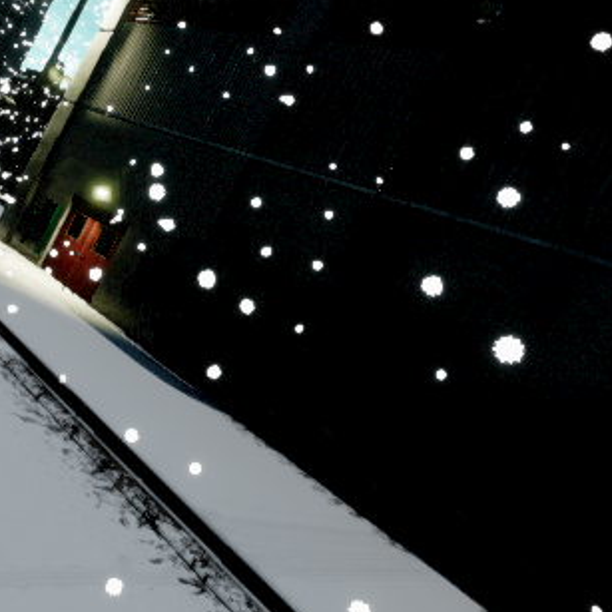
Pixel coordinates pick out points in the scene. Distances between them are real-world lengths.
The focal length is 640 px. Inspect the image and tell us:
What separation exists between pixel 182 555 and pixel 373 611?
2.08 metres

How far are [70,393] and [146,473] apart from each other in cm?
181

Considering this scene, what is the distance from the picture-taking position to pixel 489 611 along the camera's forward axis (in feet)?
30.4

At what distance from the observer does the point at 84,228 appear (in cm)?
1686

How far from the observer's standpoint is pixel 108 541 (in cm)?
544

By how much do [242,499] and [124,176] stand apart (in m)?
11.2

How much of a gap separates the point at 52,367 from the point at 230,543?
3.78 m

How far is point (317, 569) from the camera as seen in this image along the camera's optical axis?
22.9ft

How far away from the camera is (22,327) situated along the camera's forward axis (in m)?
9.54

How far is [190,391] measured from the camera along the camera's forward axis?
40.0ft

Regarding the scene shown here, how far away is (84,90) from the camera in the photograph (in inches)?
730

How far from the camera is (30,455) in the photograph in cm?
612

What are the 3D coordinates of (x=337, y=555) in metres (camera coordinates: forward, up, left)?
(7.83, -2.88, -0.29)

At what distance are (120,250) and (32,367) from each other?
7.46 m

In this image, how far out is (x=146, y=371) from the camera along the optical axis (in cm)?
1175

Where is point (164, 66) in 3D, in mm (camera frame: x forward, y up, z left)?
(16938, 6664, 3976)

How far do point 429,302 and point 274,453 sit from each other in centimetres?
363

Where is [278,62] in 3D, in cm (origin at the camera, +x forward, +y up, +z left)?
(1433, 555, 72)
